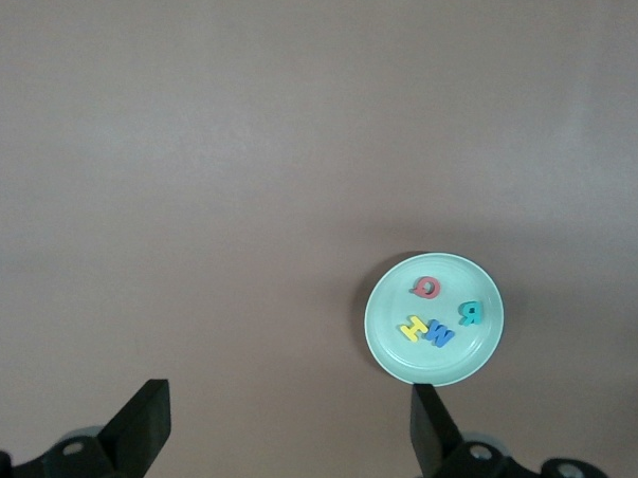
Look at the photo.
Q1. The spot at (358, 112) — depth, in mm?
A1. 569

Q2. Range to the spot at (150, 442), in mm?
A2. 131

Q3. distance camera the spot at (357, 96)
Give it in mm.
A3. 566

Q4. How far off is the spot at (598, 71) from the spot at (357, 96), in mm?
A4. 331

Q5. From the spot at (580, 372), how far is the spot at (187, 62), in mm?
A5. 731

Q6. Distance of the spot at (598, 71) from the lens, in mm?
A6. 562

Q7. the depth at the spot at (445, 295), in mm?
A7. 599

